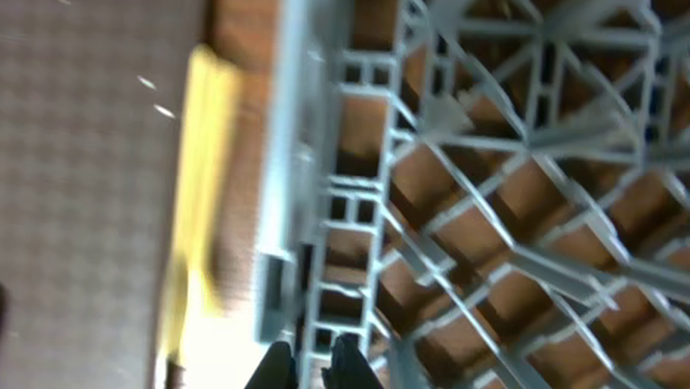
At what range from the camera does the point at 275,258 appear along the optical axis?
0.159 m

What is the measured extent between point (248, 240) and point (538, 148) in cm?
15.2

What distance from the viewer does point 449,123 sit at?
0.785 ft

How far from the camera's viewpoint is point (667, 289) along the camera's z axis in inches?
9.09

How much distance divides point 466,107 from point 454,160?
0.027 meters

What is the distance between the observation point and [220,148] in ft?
0.832

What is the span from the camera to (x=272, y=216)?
15.3 cm

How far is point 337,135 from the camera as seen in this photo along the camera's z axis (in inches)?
9.73

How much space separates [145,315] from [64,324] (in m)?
0.049

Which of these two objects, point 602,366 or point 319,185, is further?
point 602,366

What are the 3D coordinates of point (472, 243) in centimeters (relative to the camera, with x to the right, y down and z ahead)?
(6.4, 2.5, 25.0)

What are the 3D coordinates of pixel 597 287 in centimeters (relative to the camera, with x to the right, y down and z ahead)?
(10.9, 4.1, 21.7)

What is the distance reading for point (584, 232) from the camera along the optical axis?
247mm

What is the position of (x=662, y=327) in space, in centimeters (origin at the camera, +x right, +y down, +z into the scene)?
(15.6, 6.6, 24.8)

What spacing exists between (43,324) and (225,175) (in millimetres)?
137

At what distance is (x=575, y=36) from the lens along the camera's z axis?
0.230 metres

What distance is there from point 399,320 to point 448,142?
9.4cm

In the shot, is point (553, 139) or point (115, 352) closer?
point (553, 139)

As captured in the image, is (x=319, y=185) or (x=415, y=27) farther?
(x=415, y=27)

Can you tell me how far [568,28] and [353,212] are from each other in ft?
0.424

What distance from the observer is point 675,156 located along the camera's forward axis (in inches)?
8.68
